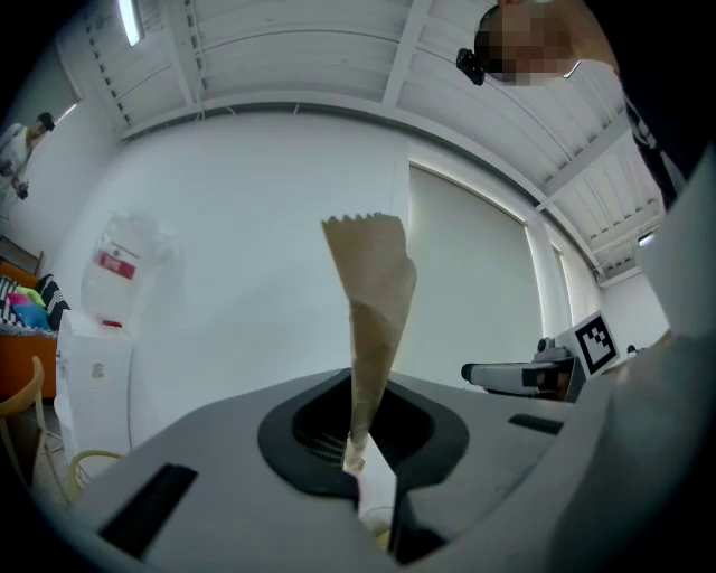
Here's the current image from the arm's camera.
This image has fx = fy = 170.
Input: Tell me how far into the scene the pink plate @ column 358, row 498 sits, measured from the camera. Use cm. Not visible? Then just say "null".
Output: null
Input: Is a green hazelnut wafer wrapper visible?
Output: No.
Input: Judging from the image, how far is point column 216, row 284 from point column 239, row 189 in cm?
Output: About 53cm.
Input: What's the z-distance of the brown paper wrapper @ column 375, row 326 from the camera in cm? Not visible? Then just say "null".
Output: About 6cm.
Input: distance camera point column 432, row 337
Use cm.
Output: About 83cm.
